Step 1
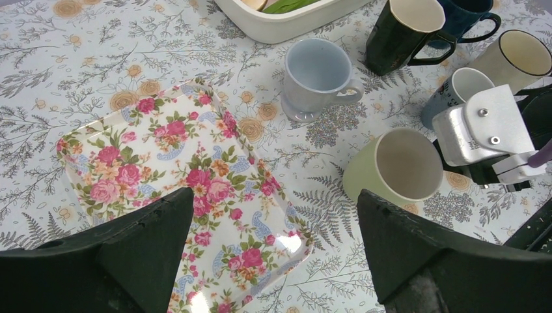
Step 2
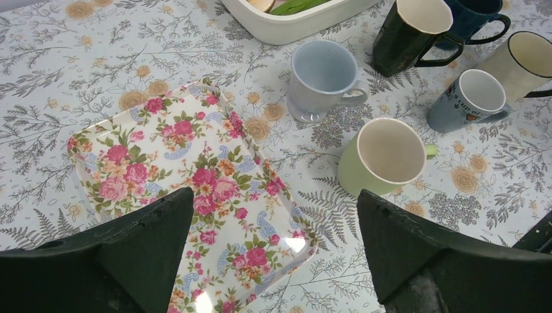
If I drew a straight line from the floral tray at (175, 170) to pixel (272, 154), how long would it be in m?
Straight line: 0.133 m.

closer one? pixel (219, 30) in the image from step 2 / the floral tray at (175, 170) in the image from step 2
Closer: the floral tray at (175, 170) in the image from step 2

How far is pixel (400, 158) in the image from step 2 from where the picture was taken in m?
0.344 m.

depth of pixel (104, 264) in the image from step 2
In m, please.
0.074 m, roughly.

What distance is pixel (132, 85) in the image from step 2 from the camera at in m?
I'd say 0.415 m.

